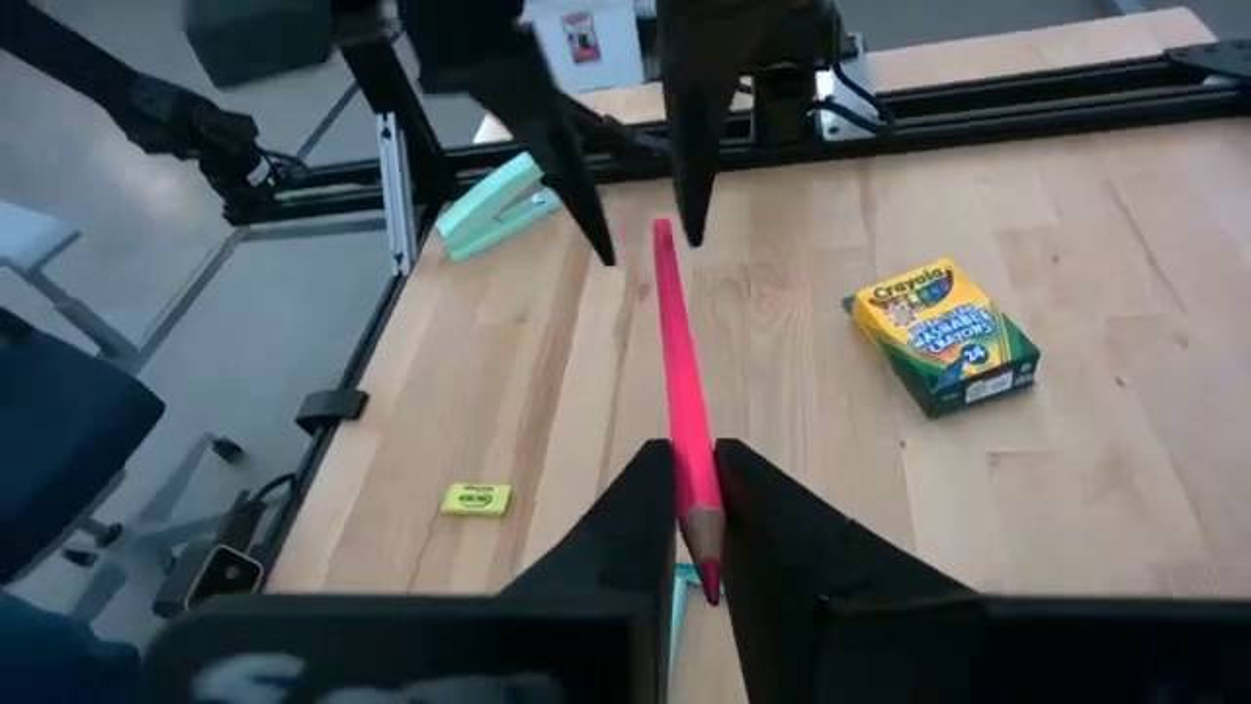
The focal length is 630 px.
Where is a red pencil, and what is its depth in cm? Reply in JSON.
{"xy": [700, 515], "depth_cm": 9.0}
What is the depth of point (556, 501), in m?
0.42
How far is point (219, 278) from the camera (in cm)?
221.5
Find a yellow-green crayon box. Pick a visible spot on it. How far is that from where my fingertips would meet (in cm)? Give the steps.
Where the fingertips would meet: at (690, 465), depth ≈ 10.9 cm
Yellow-green crayon box: at (962, 354), depth ≈ 38.8 cm
Ahead = object depth - fingertip depth = 38.8 - 10.9 = 27.9 cm
Right of the fingertips ≈ 19.6 cm
Down from the fingertips ≈ -2.0 cm
Distance = √(ahead² + right² + down²) = √(27.9² + 19.6² + (-2.0)²) = 34.2 cm
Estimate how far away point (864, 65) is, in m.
0.63
